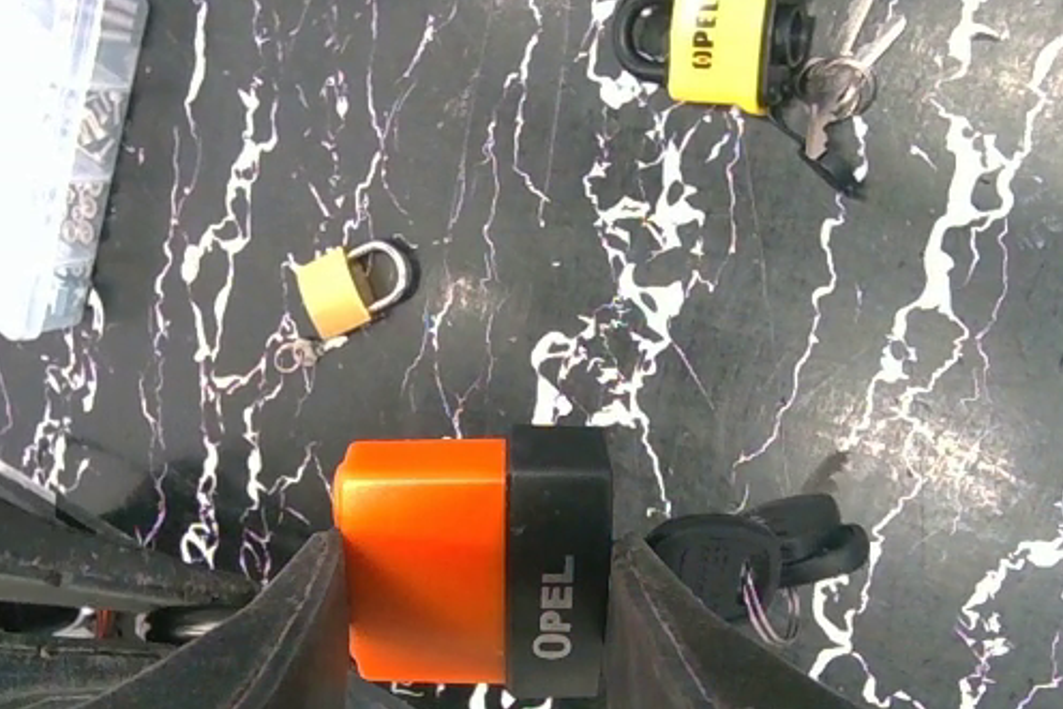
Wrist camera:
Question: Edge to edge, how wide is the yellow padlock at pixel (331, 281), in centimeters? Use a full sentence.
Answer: The physical width of the yellow padlock at pixel (331, 281) comes out to 3.4 cm.

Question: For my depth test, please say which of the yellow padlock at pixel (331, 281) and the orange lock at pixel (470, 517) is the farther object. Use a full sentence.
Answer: Comparing the yellow padlock at pixel (331, 281) with the orange lock at pixel (470, 517), the object at greater depth is the yellow padlock.

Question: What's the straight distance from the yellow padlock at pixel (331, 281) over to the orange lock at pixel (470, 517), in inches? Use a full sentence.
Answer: The direct distance between the yellow padlock at pixel (331, 281) and the orange lock at pixel (470, 517) works out to 12.2 in.

